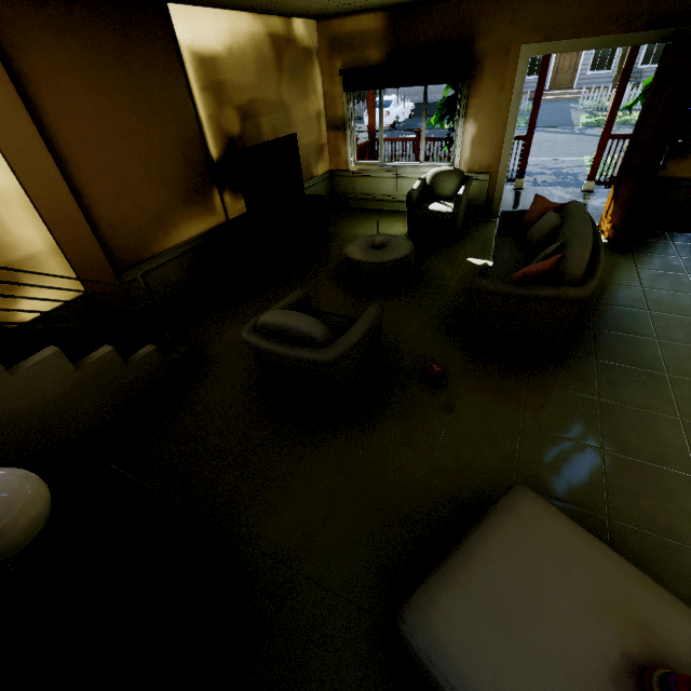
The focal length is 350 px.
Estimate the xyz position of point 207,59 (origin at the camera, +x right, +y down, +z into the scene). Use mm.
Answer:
(-1546, -3206, 3879)

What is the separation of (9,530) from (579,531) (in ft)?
7.35

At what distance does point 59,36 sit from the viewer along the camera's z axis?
2.72 meters

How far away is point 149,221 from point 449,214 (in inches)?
151

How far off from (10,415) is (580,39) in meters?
6.82

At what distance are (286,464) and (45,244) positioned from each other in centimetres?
277

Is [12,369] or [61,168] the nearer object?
[12,369]

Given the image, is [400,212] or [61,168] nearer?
[61,168]

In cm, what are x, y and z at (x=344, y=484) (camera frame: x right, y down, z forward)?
(0, 92, 229)

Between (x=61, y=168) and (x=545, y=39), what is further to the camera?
(x=545, y=39)

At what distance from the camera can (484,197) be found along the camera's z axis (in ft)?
18.8

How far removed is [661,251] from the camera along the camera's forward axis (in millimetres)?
4488

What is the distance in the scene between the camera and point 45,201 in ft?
9.28

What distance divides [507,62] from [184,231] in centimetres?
481

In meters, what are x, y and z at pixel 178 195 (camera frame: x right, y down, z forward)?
(-1.90, -1.70, 3.93)

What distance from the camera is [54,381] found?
232 centimetres

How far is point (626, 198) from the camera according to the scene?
4.48 m

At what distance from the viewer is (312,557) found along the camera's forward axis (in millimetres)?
1961

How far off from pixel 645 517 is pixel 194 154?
512cm

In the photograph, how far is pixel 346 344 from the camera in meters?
2.27

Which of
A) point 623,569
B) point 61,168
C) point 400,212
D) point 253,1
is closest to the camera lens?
point 623,569

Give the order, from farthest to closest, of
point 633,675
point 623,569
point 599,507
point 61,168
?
point 61,168 > point 599,507 > point 623,569 > point 633,675

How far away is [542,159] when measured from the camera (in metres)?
11.4
